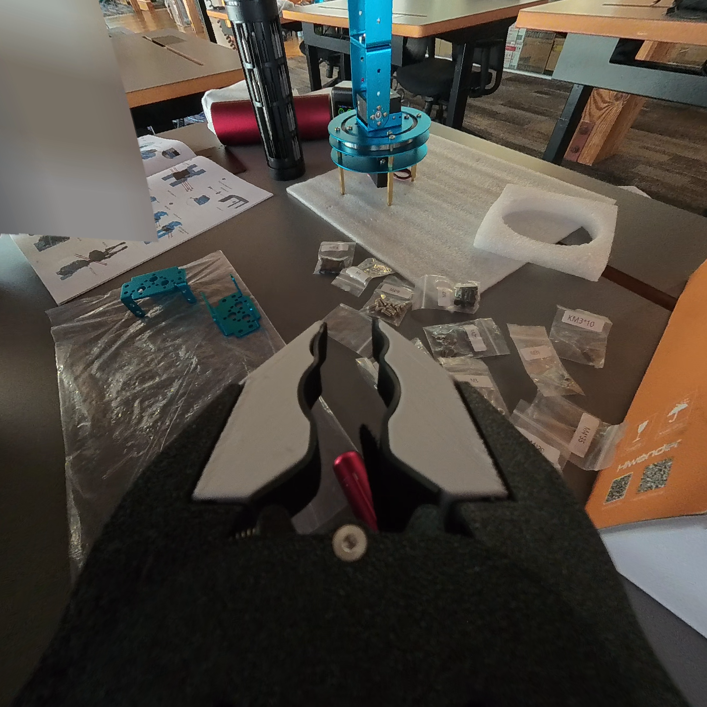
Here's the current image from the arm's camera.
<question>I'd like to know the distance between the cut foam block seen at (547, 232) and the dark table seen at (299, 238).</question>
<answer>~27.9cm</answer>
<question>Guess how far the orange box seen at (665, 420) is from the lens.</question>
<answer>~15.2cm</answer>
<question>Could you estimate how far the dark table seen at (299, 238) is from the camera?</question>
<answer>~35.7cm</answer>
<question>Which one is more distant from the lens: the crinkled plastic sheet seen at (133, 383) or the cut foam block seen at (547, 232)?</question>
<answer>the cut foam block</answer>
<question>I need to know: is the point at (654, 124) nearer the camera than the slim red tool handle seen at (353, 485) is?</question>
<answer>no</answer>
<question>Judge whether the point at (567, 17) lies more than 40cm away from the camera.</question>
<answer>yes</answer>
